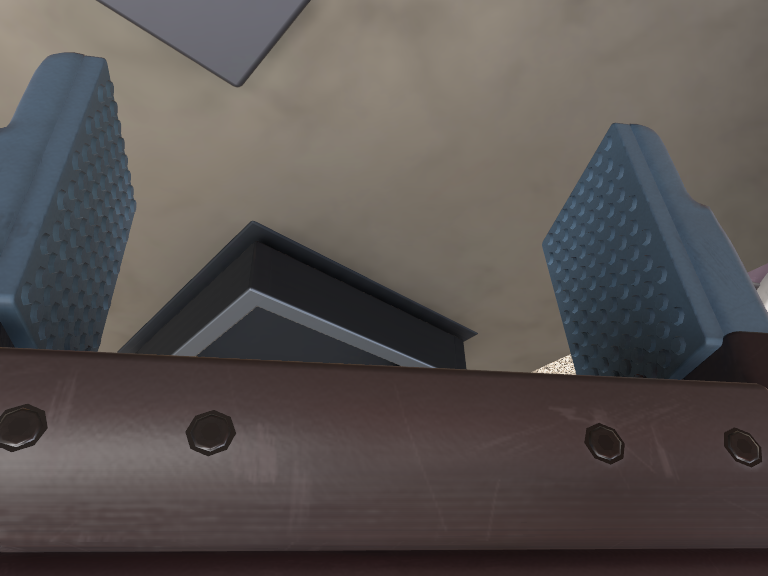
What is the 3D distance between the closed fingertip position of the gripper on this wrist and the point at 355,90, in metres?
0.201

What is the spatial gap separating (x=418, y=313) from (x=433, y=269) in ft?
0.183

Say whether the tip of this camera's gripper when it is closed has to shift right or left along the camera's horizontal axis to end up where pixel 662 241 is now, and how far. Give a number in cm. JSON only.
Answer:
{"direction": "right", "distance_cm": 5.2}

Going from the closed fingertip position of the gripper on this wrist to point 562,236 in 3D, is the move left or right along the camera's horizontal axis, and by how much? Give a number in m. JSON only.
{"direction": "right", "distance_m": 0.045}

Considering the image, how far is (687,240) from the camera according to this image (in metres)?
0.103

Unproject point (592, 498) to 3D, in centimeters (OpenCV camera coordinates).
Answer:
(2.2, 2.2, 6.5)

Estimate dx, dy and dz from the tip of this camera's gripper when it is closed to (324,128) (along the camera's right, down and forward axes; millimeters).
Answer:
(-28, -61, 205)

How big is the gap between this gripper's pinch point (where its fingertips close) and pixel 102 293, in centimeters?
5.6

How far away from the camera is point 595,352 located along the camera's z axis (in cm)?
12.2

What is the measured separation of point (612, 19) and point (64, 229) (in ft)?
0.906

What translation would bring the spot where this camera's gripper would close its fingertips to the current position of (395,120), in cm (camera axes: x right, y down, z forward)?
(1.1, -6.5, 20.2)

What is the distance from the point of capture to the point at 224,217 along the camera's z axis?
390 millimetres

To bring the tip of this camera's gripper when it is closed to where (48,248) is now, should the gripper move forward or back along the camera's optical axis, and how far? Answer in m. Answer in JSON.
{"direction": "back", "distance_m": 0.046}

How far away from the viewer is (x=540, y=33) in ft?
0.956

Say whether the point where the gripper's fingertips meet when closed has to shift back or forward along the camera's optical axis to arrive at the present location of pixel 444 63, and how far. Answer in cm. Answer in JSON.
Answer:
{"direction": "forward", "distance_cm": 17.5}

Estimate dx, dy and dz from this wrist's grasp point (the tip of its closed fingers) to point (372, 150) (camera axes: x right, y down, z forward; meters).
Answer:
(-0.002, -0.052, 0.219)

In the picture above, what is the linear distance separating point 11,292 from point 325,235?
0.333 meters

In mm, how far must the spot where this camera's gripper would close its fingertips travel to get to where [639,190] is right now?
54

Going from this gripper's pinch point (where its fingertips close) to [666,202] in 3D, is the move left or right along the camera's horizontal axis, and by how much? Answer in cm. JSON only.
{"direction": "right", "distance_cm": 5.5}

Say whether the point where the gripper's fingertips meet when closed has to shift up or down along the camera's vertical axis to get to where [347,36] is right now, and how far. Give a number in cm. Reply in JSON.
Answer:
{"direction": "up", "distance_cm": 9.4}
